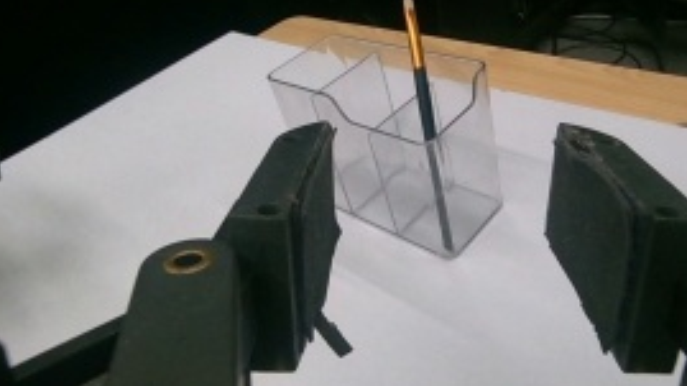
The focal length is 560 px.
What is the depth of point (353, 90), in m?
0.35
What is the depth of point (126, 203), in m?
0.45
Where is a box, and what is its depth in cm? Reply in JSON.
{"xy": [384, 149], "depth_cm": 30.1}
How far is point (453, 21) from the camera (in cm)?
168.8
